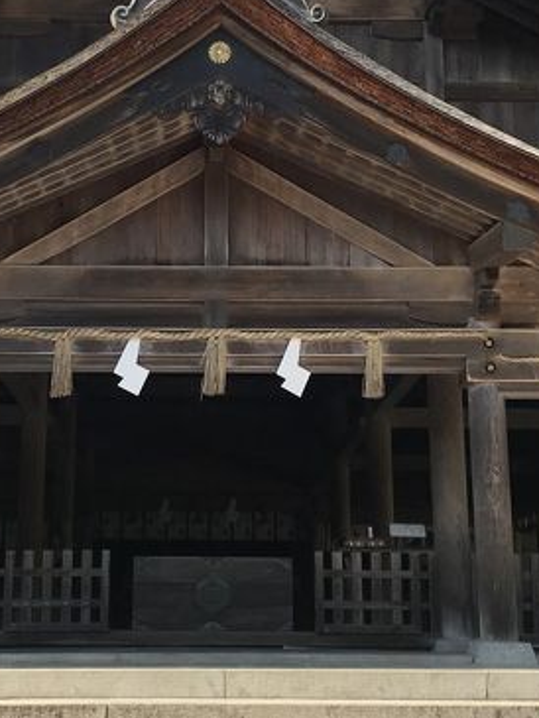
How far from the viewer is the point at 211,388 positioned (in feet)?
31.9

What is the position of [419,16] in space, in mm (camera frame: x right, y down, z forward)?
(1575, -3602, 12041)

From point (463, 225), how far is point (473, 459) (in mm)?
1996

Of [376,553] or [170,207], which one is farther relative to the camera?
[376,553]

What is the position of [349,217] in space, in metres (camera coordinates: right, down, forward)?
(0.68, -1.23, 9.95)

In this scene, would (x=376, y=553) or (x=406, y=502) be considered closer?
(x=376, y=553)

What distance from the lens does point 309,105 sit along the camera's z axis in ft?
30.3

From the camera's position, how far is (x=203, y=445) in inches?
713

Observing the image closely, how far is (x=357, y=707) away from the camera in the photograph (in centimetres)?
758

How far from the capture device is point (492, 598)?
31.5 feet

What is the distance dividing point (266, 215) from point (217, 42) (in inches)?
62.5

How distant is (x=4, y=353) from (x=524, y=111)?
5938mm

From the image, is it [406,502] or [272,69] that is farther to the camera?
[406,502]

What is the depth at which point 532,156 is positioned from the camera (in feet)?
29.5

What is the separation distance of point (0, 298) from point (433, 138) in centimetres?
385

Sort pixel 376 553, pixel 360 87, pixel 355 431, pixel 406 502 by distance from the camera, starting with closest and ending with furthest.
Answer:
1. pixel 360 87
2. pixel 376 553
3. pixel 355 431
4. pixel 406 502

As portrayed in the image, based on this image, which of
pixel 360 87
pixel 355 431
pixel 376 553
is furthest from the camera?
pixel 355 431

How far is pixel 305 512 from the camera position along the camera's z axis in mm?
18877

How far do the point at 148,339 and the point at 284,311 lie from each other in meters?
1.20

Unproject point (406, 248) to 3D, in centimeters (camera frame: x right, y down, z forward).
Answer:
(118, -96, 997)

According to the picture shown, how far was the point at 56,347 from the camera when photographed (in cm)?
968

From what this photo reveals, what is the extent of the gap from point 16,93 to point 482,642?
5.79 meters

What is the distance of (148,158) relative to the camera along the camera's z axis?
973cm
